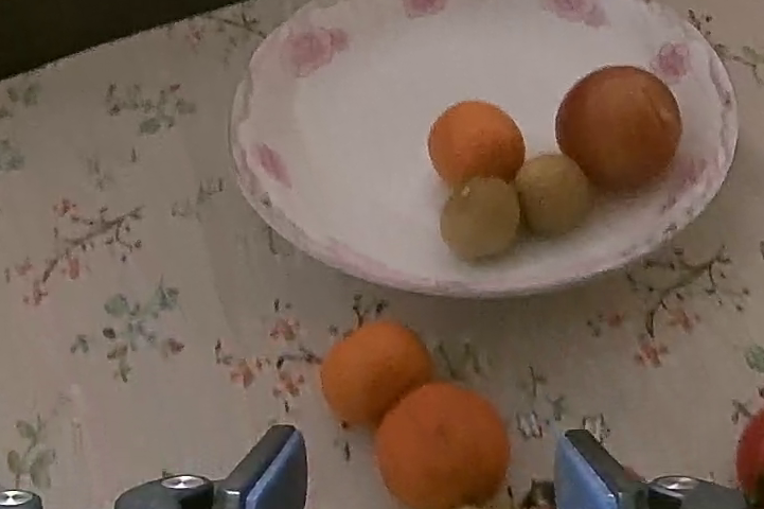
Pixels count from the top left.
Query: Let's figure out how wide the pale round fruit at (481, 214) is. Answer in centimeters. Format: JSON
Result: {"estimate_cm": 2.5}
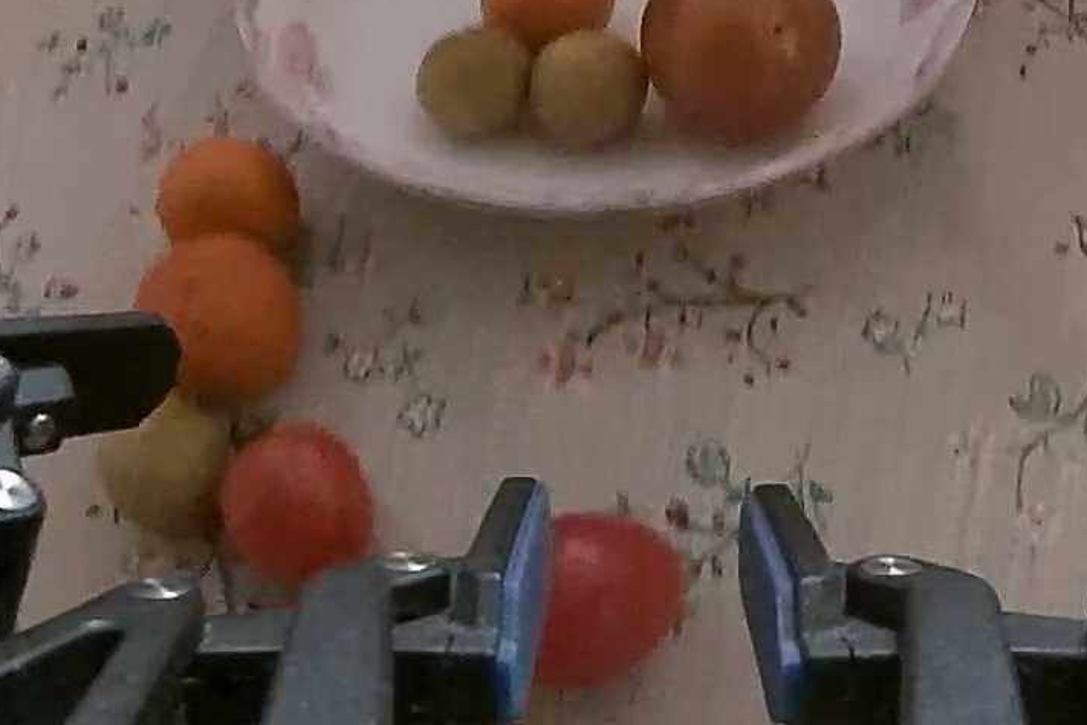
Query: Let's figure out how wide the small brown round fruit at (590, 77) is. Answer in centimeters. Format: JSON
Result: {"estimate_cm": 2.5}
